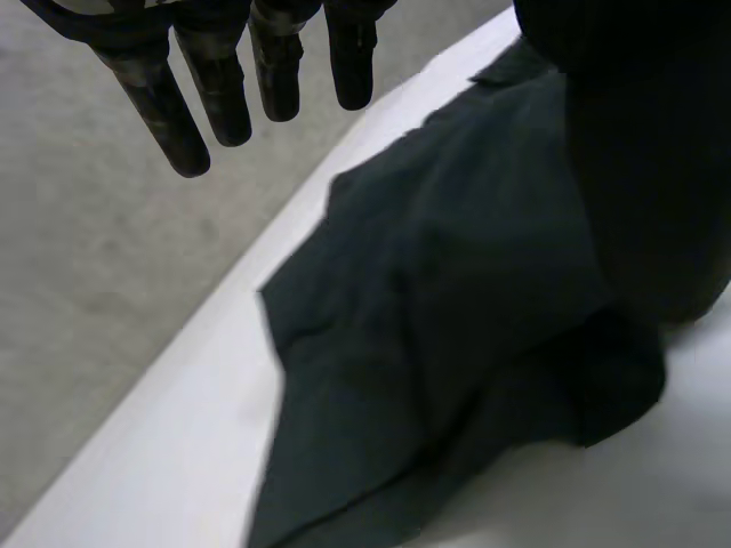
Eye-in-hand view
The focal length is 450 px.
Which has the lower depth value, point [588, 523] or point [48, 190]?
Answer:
Closer: point [588, 523]
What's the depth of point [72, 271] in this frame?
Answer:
Maybe 0.596 m.
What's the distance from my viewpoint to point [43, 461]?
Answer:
Its depth is about 0.562 m.
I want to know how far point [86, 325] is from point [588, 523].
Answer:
0.646 m
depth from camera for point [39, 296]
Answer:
Its depth is about 0.572 m.
